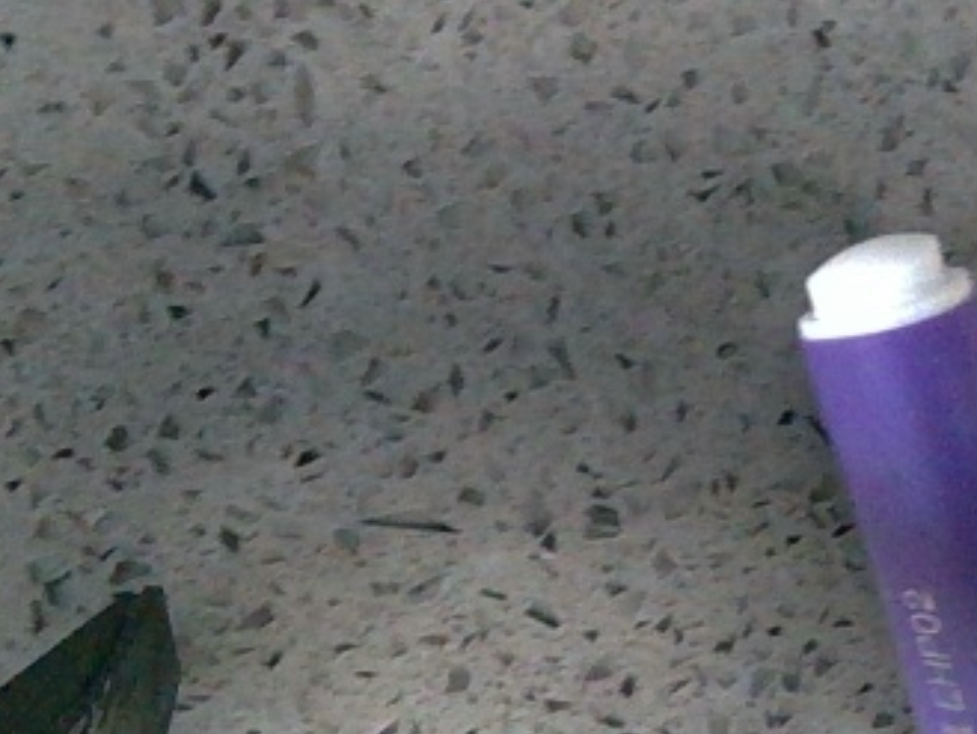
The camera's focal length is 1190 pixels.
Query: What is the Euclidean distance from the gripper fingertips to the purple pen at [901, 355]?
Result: 1.3 inches
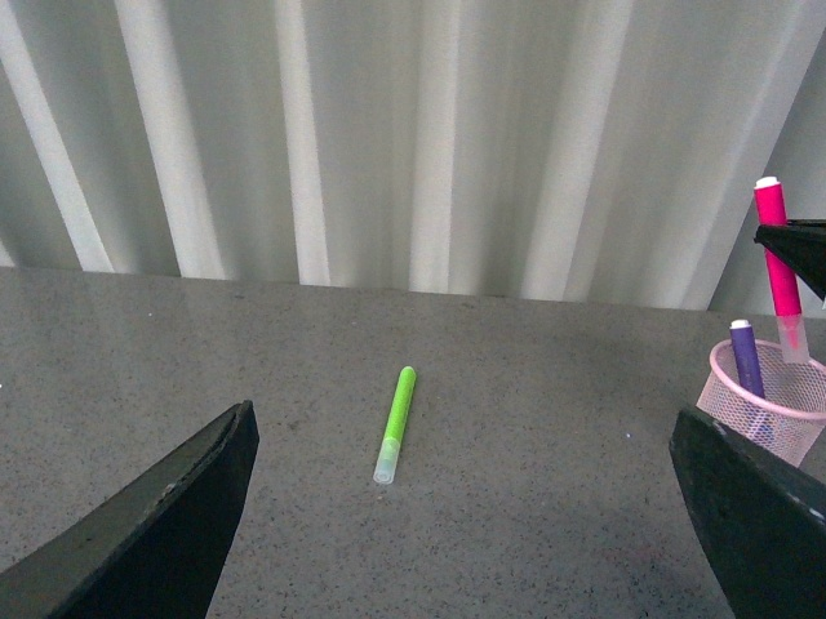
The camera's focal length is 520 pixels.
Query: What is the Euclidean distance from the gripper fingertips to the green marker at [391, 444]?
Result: 13.1 inches
